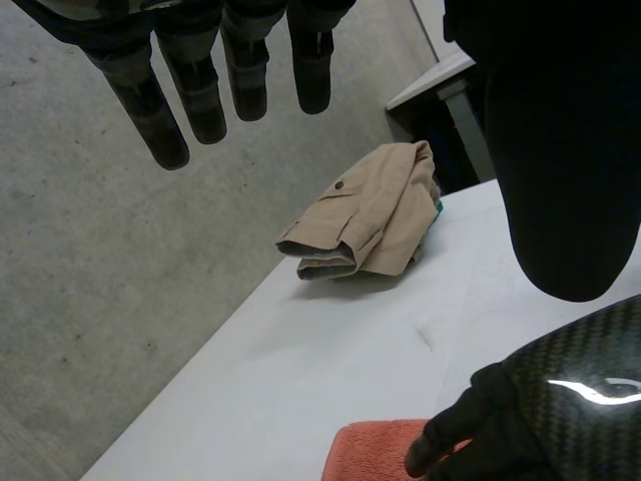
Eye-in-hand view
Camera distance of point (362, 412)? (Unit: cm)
38.5 cm

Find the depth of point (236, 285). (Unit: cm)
89.6 cm

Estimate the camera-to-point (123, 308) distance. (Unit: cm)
69.5 cm

